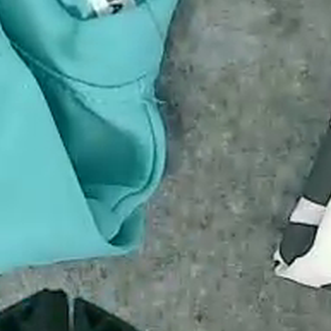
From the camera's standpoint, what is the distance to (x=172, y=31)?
0.211 meters

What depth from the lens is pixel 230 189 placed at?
22.7 cm

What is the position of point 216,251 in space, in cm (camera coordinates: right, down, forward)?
(1.6, 2.6, 23.4)

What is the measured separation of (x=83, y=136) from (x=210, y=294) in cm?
7.0

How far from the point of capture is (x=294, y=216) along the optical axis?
22.2 centimetres

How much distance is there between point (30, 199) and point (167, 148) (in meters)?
0.046

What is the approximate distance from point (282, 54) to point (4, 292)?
0.109 metres

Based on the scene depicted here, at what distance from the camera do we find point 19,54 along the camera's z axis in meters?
0.189

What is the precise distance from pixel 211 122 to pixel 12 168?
0.060 m

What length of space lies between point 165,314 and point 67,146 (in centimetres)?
6.9

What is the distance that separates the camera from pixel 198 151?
22.3cm

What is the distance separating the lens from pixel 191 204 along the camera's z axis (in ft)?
0.750

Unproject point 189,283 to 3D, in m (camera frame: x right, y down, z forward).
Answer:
(0.007, 0.036, 0.237)

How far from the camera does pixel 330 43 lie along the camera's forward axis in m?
0.214

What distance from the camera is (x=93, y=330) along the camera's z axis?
11.9cm

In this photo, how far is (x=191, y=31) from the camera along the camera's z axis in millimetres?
212

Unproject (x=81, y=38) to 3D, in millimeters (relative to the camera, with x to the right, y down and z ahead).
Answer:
(-21, -31, 190)
